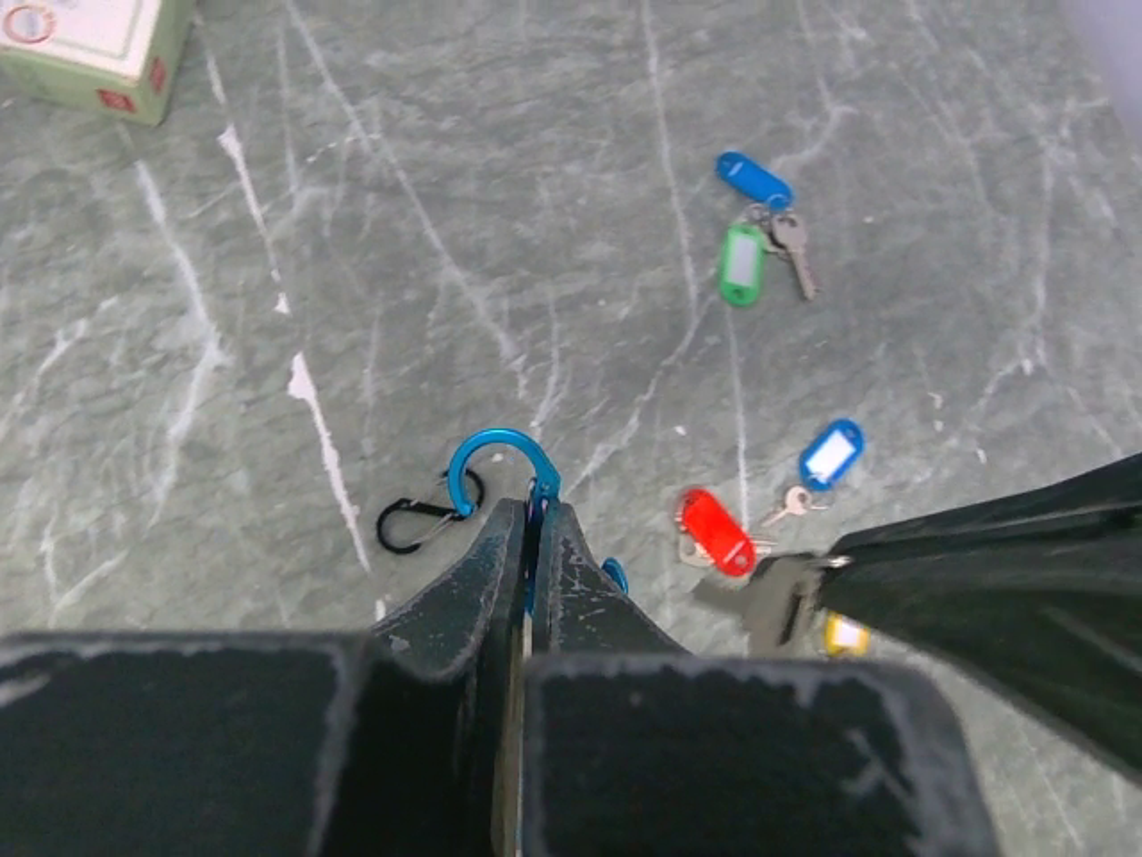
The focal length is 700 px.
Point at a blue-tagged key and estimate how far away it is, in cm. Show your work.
Position in the image: (746, 177)
Endpoints: (718, 158), (791, 205)
Apparent size = √((791 - 718)² + (205 - 158)²) = 87 px
Physical size ≈ 5.0 cm
Distance = focal length × physical size / apparent size = 700 × 5.0 / 87 = 40.2 cm
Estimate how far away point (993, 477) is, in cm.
39.7
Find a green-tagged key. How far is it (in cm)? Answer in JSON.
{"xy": [743, 250], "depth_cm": 38.4}
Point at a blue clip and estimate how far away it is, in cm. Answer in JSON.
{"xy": [545, 490], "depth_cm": 14.9}
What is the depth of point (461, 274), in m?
0.34
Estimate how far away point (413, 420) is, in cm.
31.4
